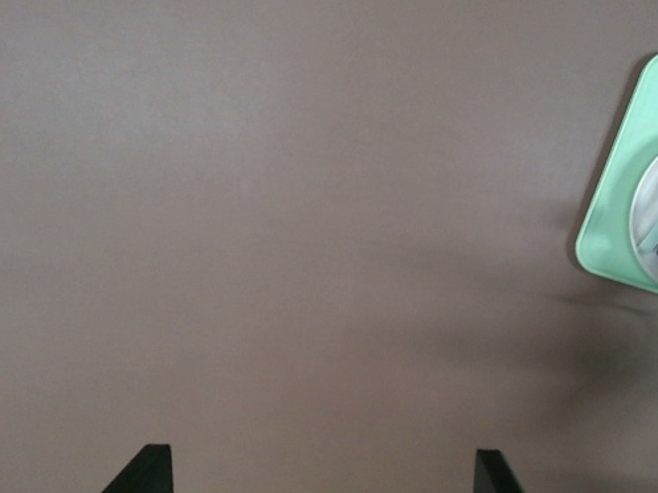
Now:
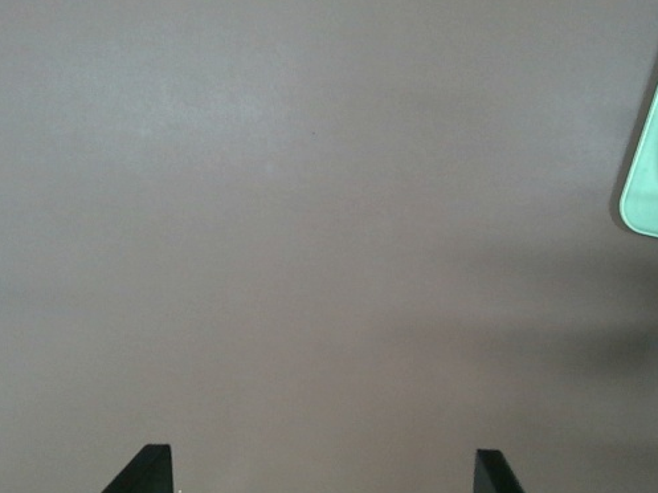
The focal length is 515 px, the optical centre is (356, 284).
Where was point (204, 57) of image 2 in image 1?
[185, 71]
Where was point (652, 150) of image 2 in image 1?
[607, 197]
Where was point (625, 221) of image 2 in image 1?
[580, 261]
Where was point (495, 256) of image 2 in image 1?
[458, 286]
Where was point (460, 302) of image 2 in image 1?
[421, 328]
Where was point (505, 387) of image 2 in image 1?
[459, 411]
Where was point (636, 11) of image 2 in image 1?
[600, 67]
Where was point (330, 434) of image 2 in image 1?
[287, 450]
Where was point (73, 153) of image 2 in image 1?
[41, 154]
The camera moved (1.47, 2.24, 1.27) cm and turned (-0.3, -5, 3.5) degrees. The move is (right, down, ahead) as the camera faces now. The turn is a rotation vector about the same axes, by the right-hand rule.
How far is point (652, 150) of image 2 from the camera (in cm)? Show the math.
Match in image 1: (607, 197)
Lens distortion: small
Without the rotation = (607, 197) rotated by (0.3, 5, -3.5) degrees = (659, 173)
Shift in y = 173 − 150 = 23 px
Pixels from centre = 173 − 284 = -111 px
Depth = (focal length × move down − pixels from centre × move ahead) ÷ shift = (515 × 2.24 − (-111) × 1.27) ÷ 23 = (1153.6 − (-140.97)) ÷ 23 = 1294.57 ÷ 23 = 56.3 cm
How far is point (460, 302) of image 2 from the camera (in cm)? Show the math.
Match in image 1: (421, 328)
Lens distortion: small
Without the rotation = (421, 328) rotated by (0.3, 5, -3.5) degrees = (470, 320)
Shift in y = 320 − 302 = 18 px
Pixels from centre = 320 − 284 = 36 px
Depth = (focal length × move down − pixels from centre × move ahead) ÷ shift = (515 × 2.24 − 36 × 1.27) ÷ 18 = (1153.6 − 45.72) ÷ 18 = 1107.88 ÷ 18 = 61.5 cm
